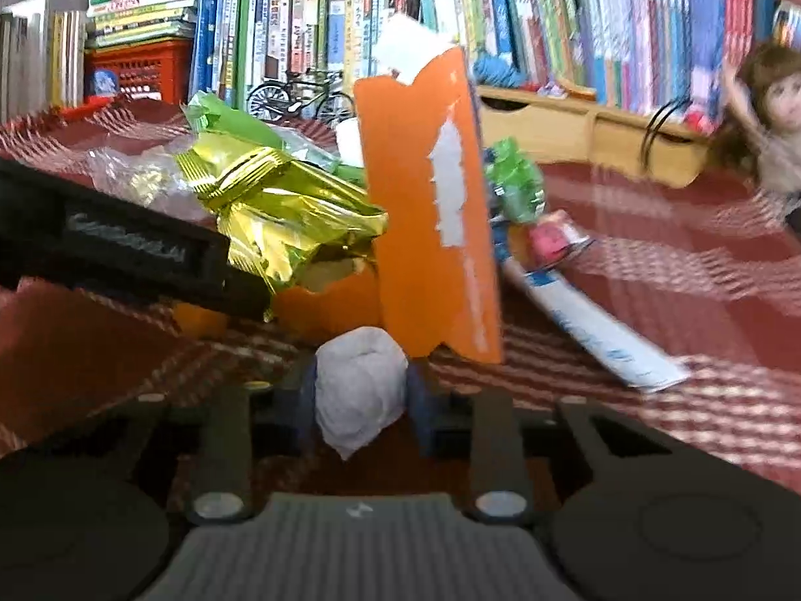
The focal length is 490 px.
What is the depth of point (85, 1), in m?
0.848
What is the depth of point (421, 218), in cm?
20.3
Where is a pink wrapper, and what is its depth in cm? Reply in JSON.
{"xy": [553, 238], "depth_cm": 27.4}
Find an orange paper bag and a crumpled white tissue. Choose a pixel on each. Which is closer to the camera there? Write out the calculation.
Orange paper bag: at (433, 218), depth ≈ 20.2 cm
Crumpled white tissue: at (361, 388), depth ≈ 11.8 cm
Depths: 11.8 < 20.2
Answer: crumpled white tissue
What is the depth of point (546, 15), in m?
0.602
